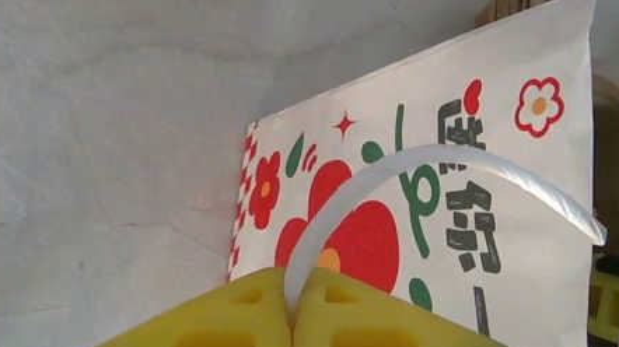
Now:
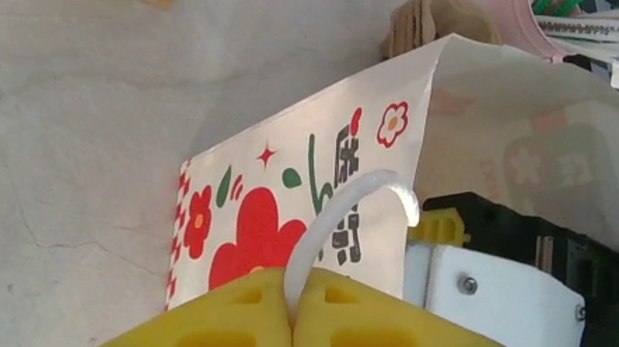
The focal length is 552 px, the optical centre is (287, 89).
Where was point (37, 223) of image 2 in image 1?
[109, 200]
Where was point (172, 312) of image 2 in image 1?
on the gripper
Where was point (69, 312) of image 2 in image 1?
[140, 294]
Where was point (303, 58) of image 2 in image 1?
[390, 30]
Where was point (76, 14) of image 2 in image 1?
out of view
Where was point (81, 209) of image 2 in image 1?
[154, 187]
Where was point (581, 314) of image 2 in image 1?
out of view
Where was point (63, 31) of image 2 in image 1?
out of view
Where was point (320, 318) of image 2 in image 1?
on the gripper
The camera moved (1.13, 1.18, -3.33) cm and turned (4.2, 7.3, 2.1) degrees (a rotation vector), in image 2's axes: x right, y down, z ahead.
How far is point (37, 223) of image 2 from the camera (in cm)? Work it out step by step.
In image 1: (109, 200)
Lens distortion: small
Corrected for the turn = (109, 200) rotated by (-4.2, -7.3, -2.1) degrees = (29, 258)
Disparity in y = 258 - 223 = 35 px
Pixels from centre = 258 - 89 = 169 px
Depth = (focal length × move down - pixels from centre × move ahead) / disparity = (552 × 1.18 - 169 × (-3.33)) / 35 = (651.36 - (-562.77)) / 35 = 1214.13 / 35 = 34.7 cm
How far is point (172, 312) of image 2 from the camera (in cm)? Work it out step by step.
In image 1: it moves with the camera, so can't triangulate
Estimated depth ≈ 7.3 cm
